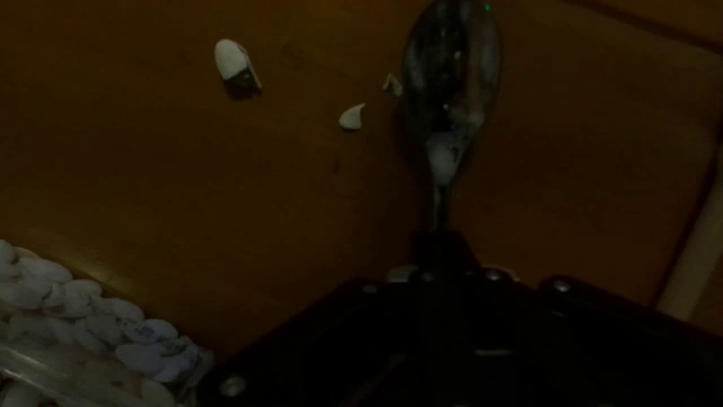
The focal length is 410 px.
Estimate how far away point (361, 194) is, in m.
0.17
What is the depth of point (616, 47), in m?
0.15
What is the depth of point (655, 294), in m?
0.18
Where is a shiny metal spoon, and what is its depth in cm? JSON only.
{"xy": [453, 52], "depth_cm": 12.9}
